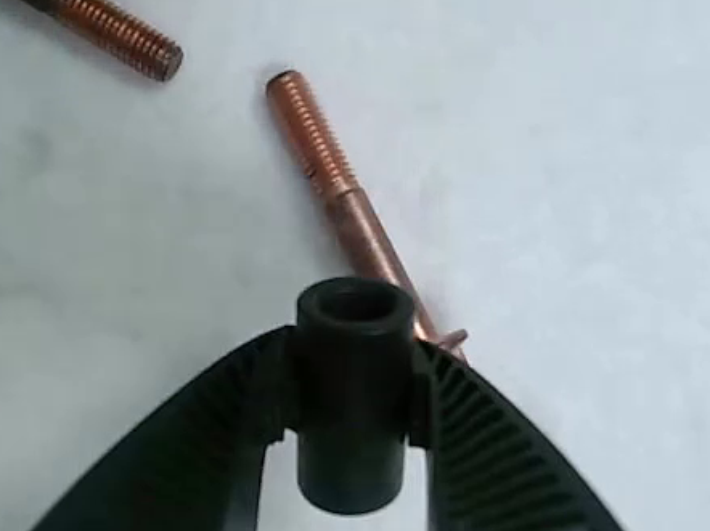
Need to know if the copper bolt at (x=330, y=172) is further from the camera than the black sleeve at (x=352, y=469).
Yes
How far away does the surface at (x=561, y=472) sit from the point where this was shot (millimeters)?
Approximately 95 mm
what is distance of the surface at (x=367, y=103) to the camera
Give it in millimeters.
Approximately 161 mm
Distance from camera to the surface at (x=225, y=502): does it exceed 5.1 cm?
Yes
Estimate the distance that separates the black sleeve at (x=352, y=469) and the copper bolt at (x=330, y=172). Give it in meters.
Approximately 0.062 m
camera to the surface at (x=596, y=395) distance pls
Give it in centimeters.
Approximately 16.0 cm
